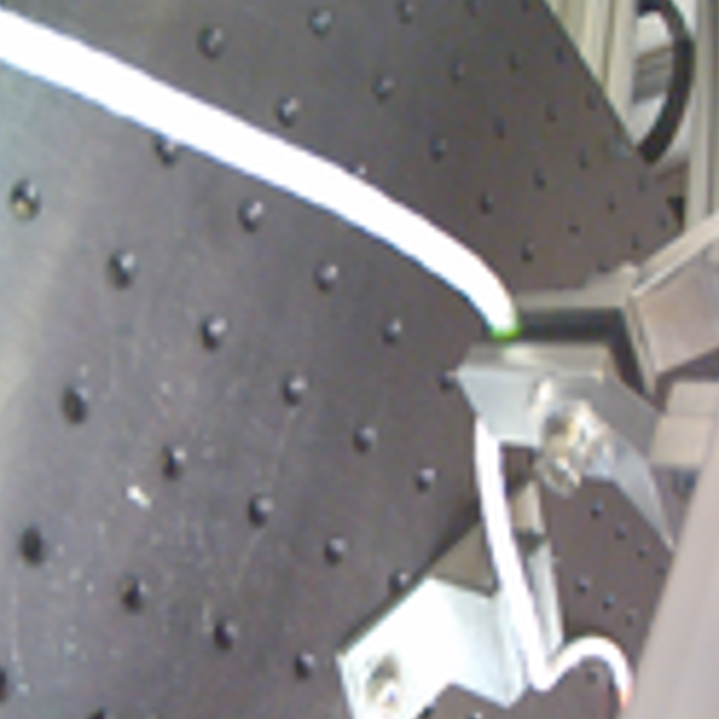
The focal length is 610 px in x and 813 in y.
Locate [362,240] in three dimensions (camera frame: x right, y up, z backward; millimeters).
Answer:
(1, 25, -169)

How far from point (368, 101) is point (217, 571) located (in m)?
0.106

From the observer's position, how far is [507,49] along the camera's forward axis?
213mm

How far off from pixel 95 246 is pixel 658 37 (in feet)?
3.979

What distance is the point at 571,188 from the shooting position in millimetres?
234

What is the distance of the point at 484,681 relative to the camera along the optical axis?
6.64 inches

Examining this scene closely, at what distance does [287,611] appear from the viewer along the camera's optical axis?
0.151m

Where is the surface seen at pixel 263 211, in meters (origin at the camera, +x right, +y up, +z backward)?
(-0.024, 0.028, -0.150)

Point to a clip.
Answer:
(460, 640)

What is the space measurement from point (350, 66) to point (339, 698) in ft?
0.441

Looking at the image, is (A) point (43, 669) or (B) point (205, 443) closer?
(A) point (43, 669)

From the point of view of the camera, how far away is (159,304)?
133 mm

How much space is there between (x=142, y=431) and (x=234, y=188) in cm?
5.0

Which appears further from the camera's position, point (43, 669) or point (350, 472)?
point (350, 472)

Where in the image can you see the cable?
(269, 165)

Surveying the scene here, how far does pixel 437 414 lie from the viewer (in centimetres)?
18.4

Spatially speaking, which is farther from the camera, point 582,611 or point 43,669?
point 582,611

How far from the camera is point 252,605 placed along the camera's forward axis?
145 mm

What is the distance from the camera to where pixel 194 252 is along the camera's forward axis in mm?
139
